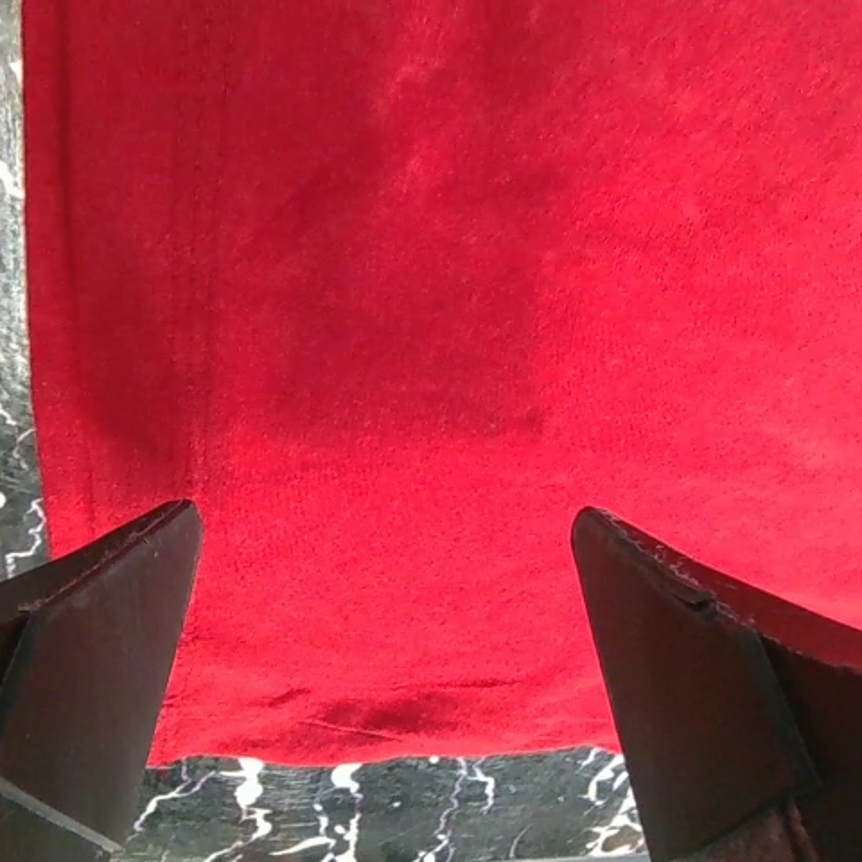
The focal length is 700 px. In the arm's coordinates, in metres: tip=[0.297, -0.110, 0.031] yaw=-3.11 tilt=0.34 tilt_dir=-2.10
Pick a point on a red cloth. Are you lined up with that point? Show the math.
Red cloth: at (413, 279)
Spot straight below the gripper: (370, 474)
Offset right in the image ≈ 0.009 m
Offset up in the image ≈ 0.048 m
Image right, in the arm's axes = (cos(yaw), sin(yaw)) = (cos(-3.11), sin(-3.11)) = (-1.000, -0.032)
Image up, in the arm's axes = (-sin(yaw), cos(yaw)) = (0.032, -1.000)
Move = offset right × image right + offset up × image up = 0.009 × (-1.000, -0.032) + 0.048 × (0.032, -1.000) = (-0.007, -0.048) m
New position = tip + move = (0.297, -0.110) + (-0.007, -0.048) = (0.290, -0.158) m
Length of the move = √((-0.007)² + (-0.048)²) = 0.049 m
Lined up (within 0.02 m)? 0.049 ≥ 0.02, so no
